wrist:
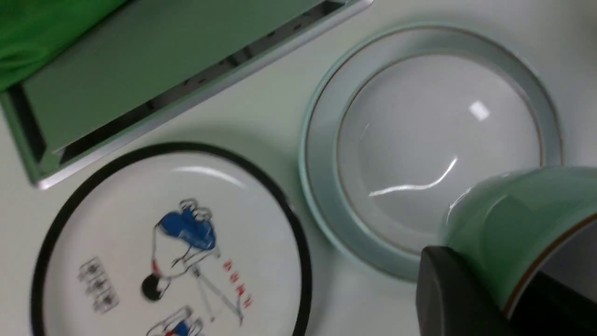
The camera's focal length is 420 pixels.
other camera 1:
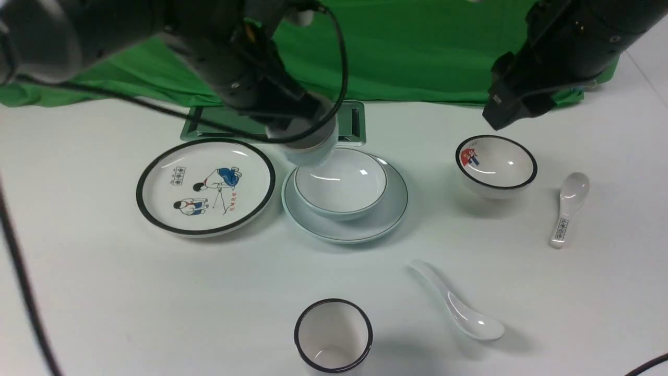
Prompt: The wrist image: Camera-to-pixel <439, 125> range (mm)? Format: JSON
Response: {"value_mm": 303}

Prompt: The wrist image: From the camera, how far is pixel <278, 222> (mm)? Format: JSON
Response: {"value_mm": 286}

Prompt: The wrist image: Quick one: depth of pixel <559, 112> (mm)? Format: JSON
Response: {"value_mm": 292}

